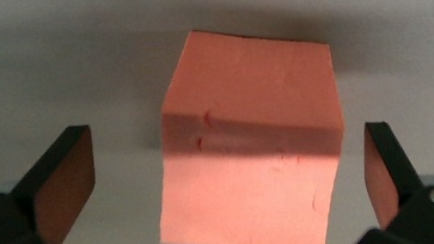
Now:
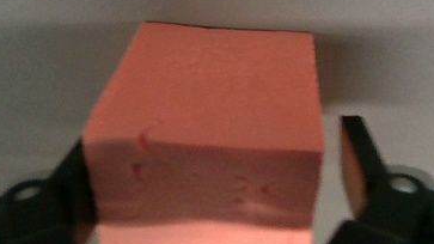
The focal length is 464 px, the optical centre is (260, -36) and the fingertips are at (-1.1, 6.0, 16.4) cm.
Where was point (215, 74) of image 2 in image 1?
[255, 73]
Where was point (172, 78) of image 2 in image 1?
[222, 74]
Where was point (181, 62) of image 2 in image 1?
[227, 63]
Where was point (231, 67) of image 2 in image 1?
[267, 68]
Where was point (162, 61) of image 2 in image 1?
[213, 60]
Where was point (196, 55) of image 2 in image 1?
[238, 58]
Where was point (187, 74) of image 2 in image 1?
[233, 72]
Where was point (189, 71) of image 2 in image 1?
[234, 69]
